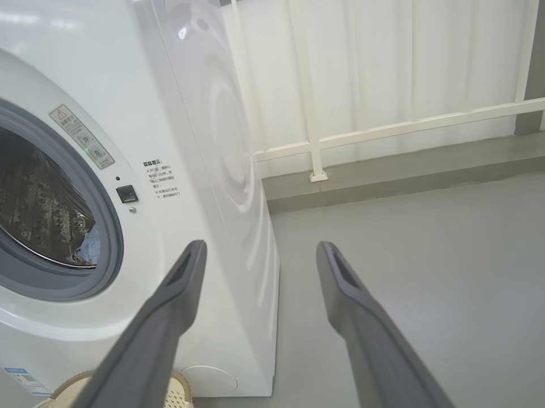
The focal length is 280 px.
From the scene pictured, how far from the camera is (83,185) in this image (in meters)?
0.321

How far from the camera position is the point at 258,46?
954 millimetres

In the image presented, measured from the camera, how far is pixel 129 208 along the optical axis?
336 mm

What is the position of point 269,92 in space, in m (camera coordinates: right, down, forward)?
(-0.012, -0.411, 1.022)

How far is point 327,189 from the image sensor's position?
1052 millimetres

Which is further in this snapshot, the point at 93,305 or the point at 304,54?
the point at 304,54

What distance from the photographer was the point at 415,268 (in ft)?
2.376

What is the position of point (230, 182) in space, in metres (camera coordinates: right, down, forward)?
(-0.068, -0.034, 0.434)

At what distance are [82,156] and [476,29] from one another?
1206mm

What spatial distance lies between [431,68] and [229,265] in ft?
3.366

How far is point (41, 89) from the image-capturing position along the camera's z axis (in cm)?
27.0

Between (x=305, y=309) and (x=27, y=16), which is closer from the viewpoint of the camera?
(x=27, y=16)

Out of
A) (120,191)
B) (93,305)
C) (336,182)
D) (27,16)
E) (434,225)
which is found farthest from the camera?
(336,182)

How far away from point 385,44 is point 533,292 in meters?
0.825

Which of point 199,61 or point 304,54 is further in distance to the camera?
point 304,54

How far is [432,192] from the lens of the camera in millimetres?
1007

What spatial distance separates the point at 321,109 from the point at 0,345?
3.642ft

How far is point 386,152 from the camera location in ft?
3.848

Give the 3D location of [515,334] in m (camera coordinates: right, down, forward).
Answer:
(0.448, 0.241, 0.525)

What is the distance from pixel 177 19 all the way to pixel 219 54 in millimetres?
172

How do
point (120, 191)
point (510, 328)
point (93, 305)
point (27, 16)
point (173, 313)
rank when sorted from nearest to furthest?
1. point (173, 313)
2. point (27, 16)
3. point (120, 191)
4. point (93, 305)
5. point (510, 328)

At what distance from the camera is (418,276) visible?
702mm

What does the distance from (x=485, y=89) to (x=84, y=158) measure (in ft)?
4.113
